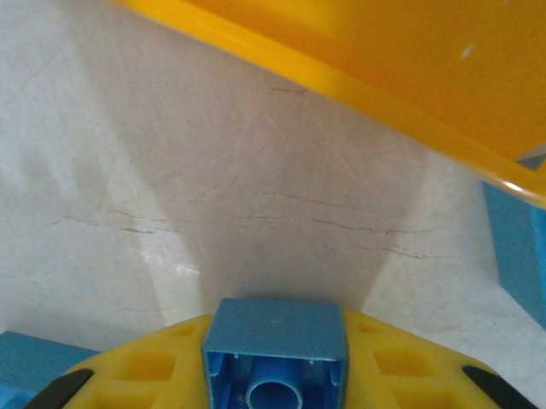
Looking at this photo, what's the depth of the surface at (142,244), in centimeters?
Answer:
Around 9.6 centimeters.
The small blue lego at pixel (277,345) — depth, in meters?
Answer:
Roughly 0.074 meters.
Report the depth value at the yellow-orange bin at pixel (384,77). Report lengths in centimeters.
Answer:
About 7.3 centimeters from the camera.
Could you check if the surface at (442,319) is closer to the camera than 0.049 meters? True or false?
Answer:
false
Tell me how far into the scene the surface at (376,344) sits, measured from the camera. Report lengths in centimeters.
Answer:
The surface at (376,344) sits about 7.1 centimeters away.
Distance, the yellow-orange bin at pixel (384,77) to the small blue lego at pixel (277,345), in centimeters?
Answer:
Roughly 6.4 centimeters in a straight line.
